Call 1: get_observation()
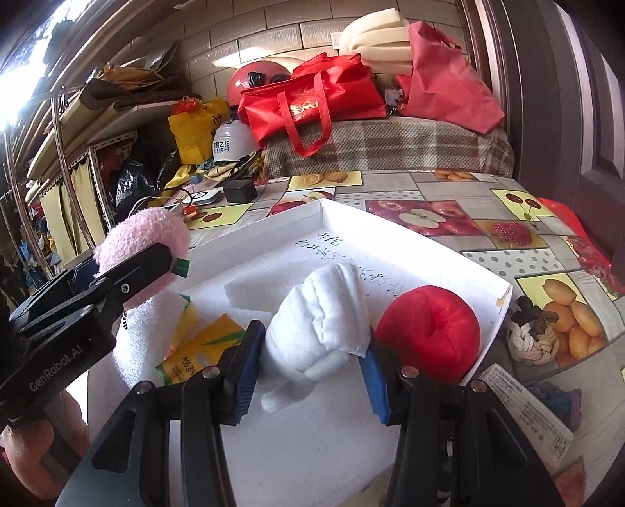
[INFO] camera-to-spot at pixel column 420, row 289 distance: 14.1 cm
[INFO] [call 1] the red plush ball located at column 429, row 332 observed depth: 11.7 cm
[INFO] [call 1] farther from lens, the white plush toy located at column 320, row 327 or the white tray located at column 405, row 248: the white tray
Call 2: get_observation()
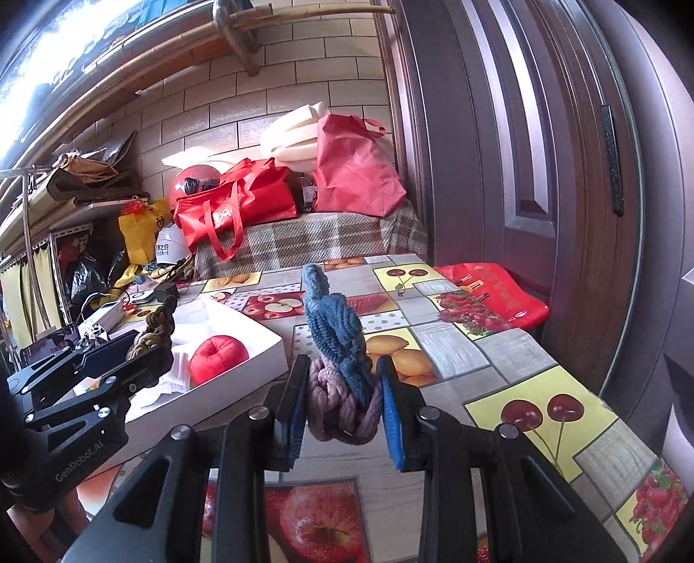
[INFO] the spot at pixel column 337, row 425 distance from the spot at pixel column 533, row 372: 23.1 cm
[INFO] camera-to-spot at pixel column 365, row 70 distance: 87.5 cm
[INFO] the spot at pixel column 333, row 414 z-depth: 9.8 cm
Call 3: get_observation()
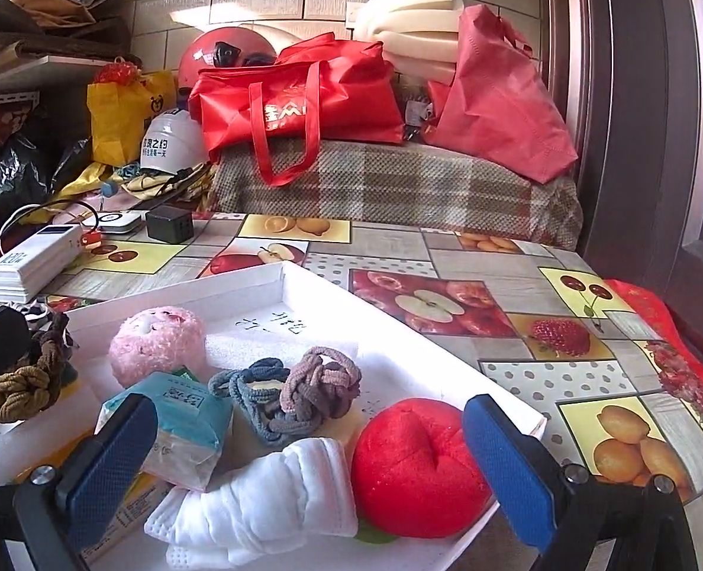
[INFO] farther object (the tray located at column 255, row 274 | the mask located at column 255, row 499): the tray
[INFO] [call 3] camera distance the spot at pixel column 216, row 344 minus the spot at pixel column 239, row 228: -29.9 cm
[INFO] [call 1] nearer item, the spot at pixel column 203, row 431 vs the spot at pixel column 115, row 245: the spot at pixel column 203, row 431
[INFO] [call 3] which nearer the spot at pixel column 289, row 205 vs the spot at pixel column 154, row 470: the spot at pixel column 154, row 470
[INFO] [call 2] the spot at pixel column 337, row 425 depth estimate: 9.7 cm
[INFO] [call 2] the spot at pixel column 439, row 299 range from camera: 41.0 cm
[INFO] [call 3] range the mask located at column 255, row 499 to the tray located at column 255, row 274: 21.4 cm
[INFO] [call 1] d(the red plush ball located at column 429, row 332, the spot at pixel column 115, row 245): 19.0 cm
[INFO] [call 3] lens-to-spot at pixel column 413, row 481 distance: 12.8 cm
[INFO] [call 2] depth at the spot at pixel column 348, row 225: 74.3 cm
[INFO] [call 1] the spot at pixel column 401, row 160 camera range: 57.4 cm
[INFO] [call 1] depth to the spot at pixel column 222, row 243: 25.5 cm
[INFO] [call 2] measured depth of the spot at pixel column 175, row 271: 82.2 cm
